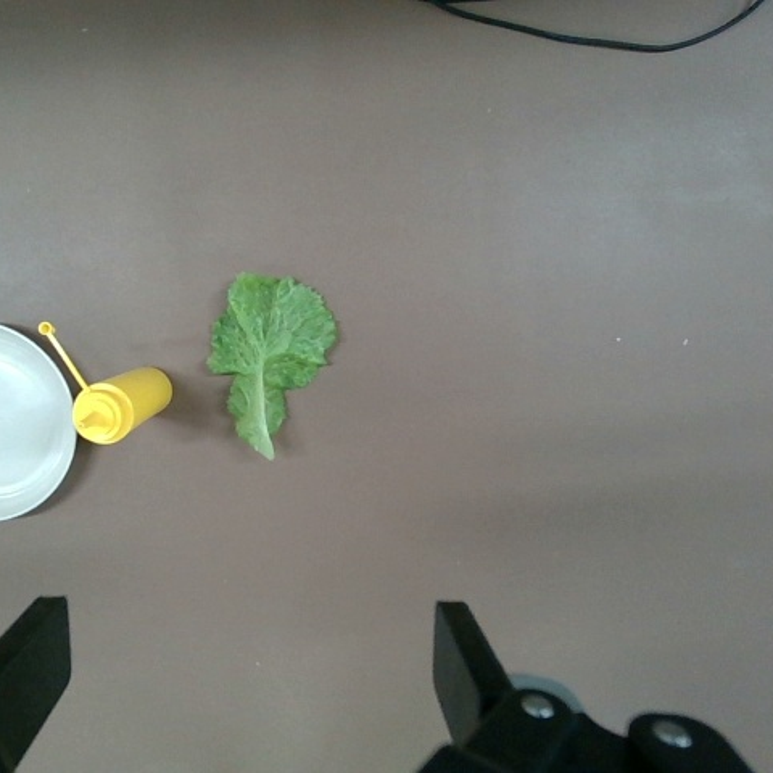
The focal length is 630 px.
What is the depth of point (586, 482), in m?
0.613
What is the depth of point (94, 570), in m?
0.641
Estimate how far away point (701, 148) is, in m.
0.573
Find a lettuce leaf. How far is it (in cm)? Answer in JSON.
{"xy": [274, 334], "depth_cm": 58.6}
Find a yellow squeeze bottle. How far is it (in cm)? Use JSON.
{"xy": [110, 406], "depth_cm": 46.3}
